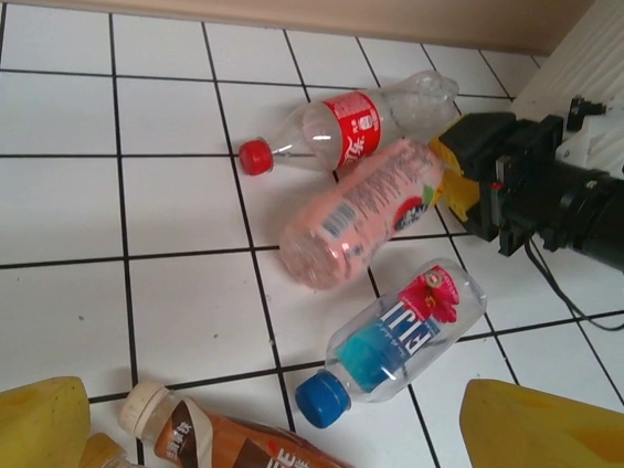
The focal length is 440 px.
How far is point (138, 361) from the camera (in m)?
0.294
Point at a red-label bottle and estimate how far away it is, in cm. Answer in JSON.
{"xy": [344, 128], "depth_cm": 38.5}
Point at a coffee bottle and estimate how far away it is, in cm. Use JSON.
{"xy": [249, 465], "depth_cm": 23.2}
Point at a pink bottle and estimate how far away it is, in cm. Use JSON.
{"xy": [360, 210], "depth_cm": 32.7}
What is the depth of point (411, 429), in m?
0.317
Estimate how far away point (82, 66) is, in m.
0.417
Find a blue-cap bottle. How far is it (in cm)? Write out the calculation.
Position in the image: (393, 343)
Edge pixels: (361, 313), (413, 379)
Size in pixels = sqrt((413 - 361)**2 + (379 - 313)**2) = 84 px
Physical size ~ 5.5 cm
Distance = focal length * physical size / size in pixels = 440 * 5.5 / 84 = 28.8 cm
